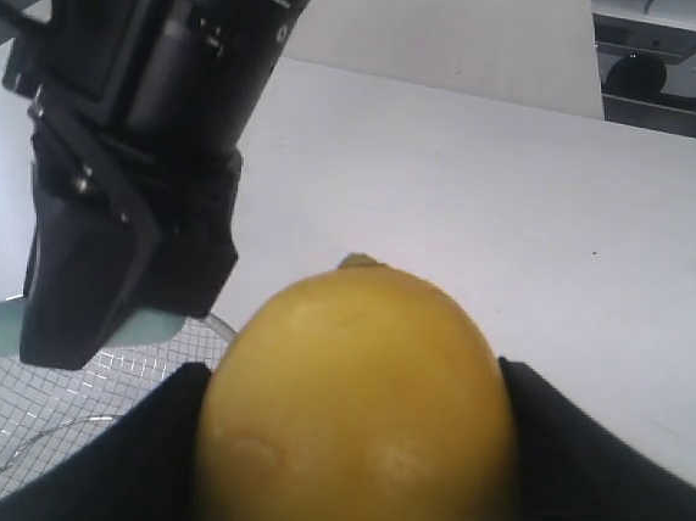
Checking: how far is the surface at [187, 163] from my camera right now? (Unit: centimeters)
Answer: Estimated at 17.4 centimeters.
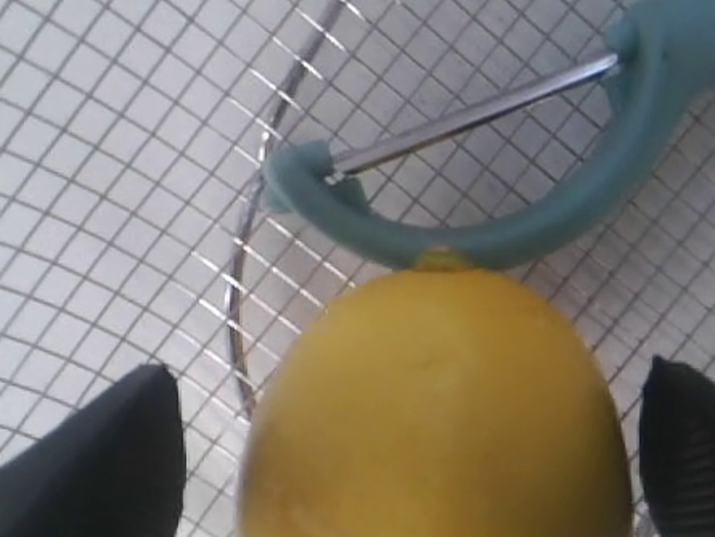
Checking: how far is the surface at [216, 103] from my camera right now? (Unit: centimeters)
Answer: Estimated at 14.0 centimeters.
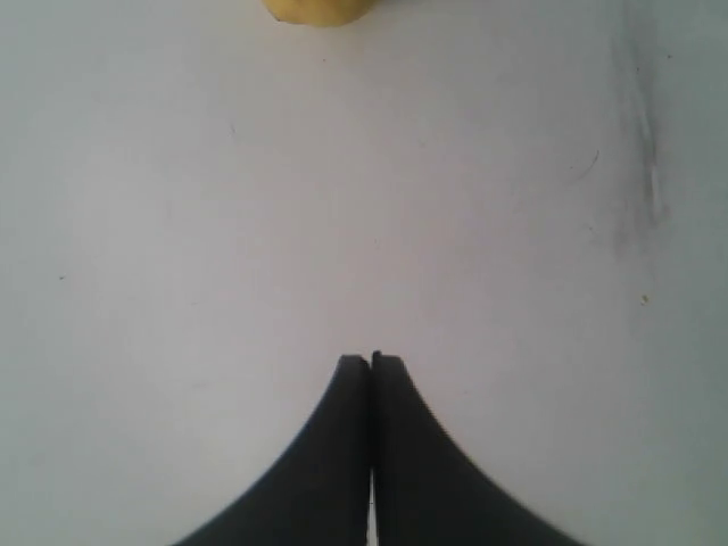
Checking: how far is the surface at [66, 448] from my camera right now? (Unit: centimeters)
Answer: Estimated at 23.3 centimeters.
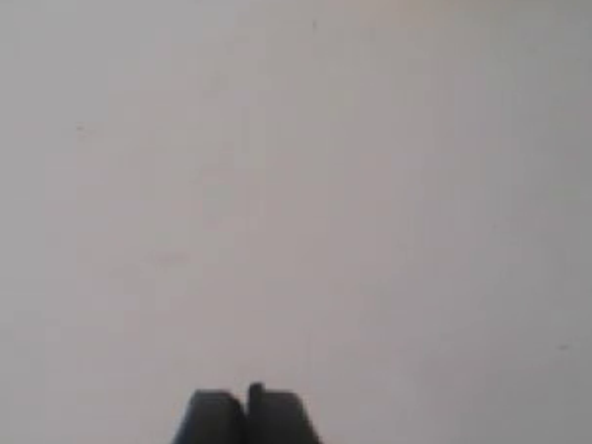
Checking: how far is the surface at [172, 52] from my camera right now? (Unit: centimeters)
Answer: Estimated at 33.6 centimeters.
